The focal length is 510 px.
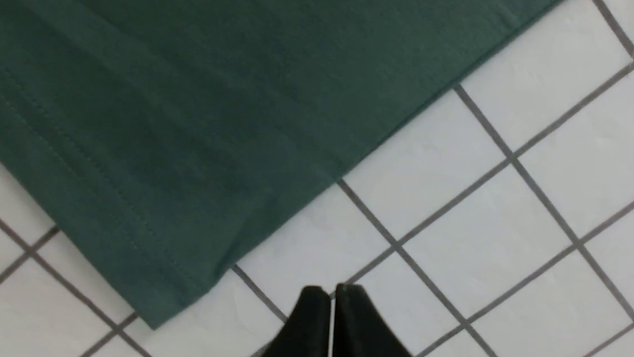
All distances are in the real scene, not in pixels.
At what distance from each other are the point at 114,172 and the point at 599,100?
0.520ft

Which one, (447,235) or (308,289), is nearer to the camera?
(308,289)

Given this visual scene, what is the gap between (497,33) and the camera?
0.521 feet

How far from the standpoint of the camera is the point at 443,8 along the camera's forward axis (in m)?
0.157

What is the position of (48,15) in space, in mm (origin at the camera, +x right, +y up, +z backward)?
(-80, 49, -156)

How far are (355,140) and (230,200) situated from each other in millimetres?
46

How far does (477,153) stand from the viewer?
16.9cm

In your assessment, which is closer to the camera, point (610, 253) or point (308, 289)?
point (308, 289)

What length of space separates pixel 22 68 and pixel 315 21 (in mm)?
91

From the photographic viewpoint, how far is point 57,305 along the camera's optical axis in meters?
0.179

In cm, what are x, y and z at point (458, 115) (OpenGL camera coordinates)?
(4.6, 2.0, -16.6)

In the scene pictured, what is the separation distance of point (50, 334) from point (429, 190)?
14.2cm

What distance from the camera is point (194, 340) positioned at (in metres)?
0.183

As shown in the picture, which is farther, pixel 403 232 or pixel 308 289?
pixel 403 232

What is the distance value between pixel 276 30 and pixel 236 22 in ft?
0.040

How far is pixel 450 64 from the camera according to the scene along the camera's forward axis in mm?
161

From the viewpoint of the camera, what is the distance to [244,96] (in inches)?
6.38

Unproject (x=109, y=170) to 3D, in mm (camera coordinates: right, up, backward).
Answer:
(-67, 3, -167)

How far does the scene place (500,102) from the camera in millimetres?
165

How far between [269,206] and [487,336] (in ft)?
0.305

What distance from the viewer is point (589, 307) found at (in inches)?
7.19
